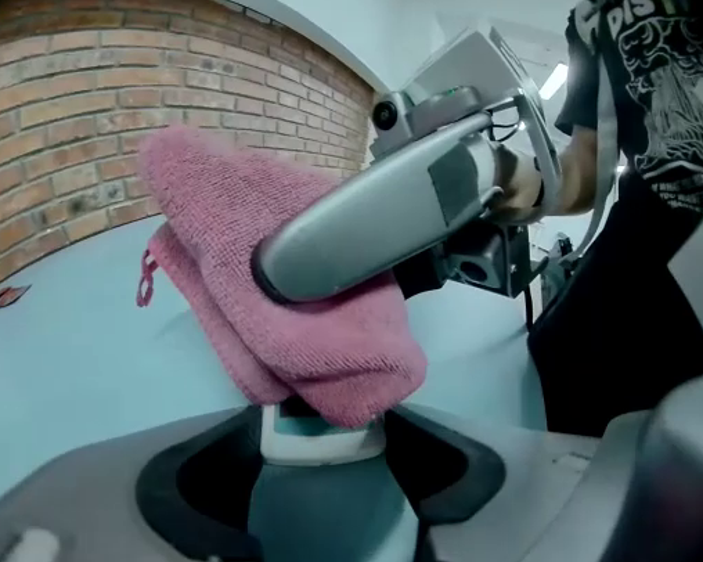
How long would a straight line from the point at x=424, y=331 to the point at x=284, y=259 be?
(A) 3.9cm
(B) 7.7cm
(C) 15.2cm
C
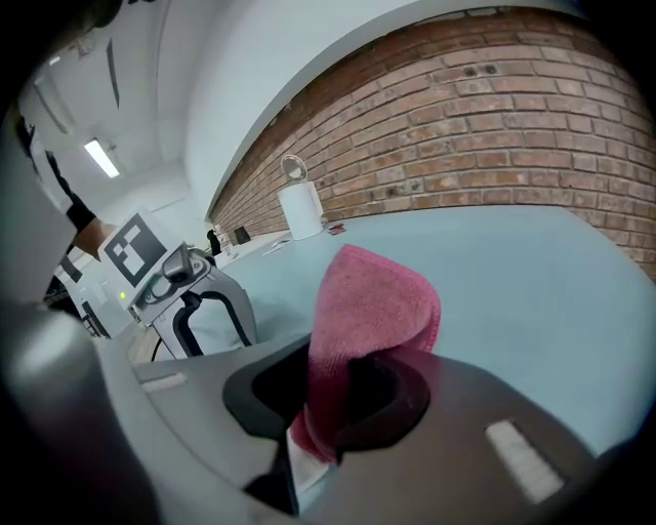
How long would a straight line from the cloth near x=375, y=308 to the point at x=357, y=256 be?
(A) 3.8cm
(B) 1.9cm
A
